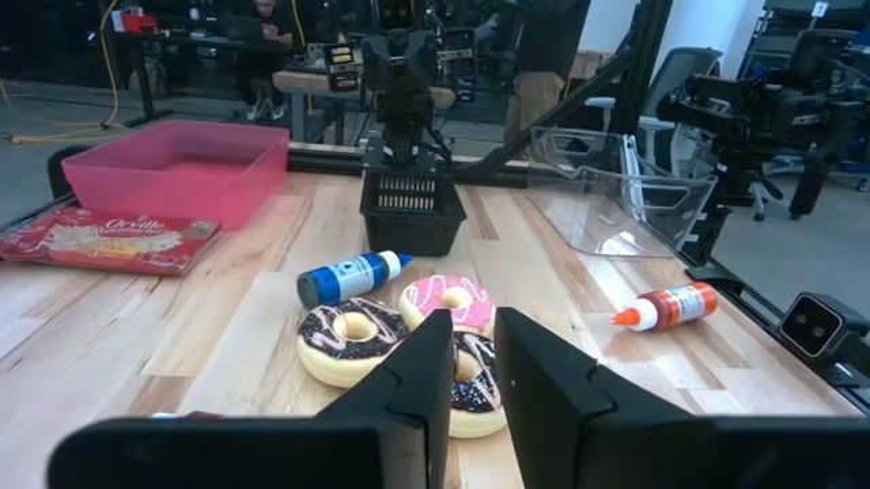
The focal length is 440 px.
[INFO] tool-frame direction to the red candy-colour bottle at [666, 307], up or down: down
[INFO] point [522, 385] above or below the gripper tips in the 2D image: below
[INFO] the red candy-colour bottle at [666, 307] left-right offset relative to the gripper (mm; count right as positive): 198
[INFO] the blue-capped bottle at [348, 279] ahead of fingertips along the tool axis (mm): 256
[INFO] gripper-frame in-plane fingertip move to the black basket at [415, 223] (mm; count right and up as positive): [-35, -79]
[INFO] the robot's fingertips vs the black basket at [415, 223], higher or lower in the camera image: lower
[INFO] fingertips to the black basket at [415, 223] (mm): 361
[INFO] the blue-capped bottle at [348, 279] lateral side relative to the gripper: left
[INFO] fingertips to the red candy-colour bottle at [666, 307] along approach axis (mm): 261
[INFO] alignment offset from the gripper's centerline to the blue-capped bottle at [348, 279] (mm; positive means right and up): [-89, -101]
